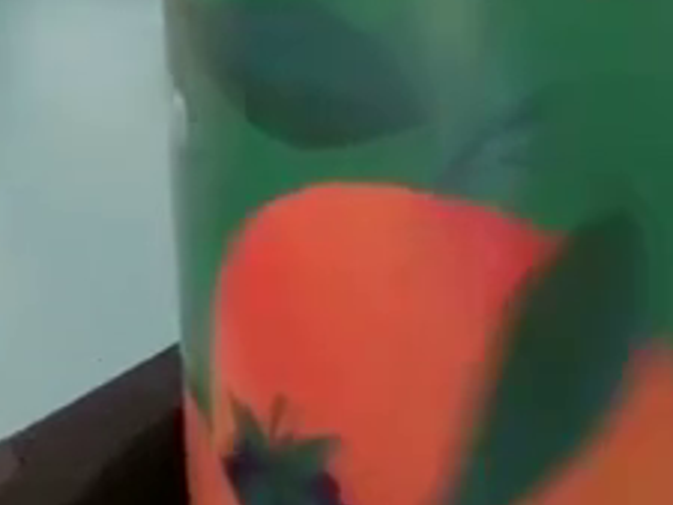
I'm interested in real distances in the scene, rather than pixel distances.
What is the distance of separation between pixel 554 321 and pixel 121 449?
3.5 cm

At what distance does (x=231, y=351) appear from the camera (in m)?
0.07

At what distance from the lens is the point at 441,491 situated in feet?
0.21

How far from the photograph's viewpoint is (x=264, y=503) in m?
0.07

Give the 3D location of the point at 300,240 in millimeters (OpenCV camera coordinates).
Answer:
(-2, -1, 65)

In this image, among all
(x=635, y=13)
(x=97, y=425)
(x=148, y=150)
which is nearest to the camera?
(x=635, y=13)

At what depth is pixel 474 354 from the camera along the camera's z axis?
6.1 cm

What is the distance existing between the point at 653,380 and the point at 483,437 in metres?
0.01

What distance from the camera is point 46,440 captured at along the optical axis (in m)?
0.08

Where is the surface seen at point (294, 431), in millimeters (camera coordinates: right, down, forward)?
(-3, 12, 68)

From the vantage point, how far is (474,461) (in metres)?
0.06

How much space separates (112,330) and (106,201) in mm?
69

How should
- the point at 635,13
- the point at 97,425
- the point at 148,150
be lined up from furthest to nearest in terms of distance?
the point at 148,150, the point at 97,425, the point at 635,13

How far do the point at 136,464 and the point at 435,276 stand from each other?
0.03 metres

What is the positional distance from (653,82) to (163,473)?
5.1cm

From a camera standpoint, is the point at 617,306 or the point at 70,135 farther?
the point at 70,135

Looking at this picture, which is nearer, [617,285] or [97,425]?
[617,285]

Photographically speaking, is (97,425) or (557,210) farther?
(97,425)

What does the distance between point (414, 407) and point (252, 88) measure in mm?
24

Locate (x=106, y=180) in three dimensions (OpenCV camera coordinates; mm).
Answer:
(-78, -25, 343)

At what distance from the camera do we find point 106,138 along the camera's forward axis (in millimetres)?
368

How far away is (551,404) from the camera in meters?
0.06

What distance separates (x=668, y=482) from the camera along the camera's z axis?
6.1cm
